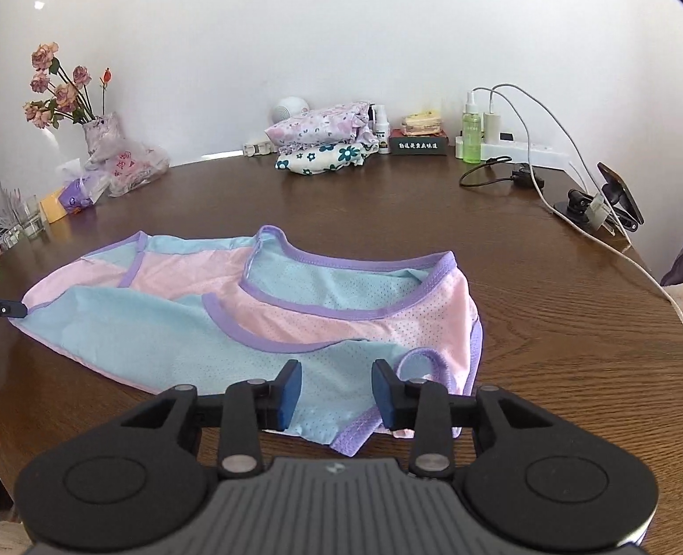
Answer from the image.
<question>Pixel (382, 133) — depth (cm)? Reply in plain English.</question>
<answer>In this image, the depth of pixel (382, 133) is roughly 57.4 centimetres.</answer>
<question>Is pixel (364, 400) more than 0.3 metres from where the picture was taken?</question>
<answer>nope</answer>
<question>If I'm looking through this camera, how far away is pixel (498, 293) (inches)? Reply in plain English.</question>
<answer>From the lens, pixel (498, 293) is about 9.3 inches away.</answer>
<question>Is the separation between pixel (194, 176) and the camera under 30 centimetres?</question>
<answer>nope</answer>
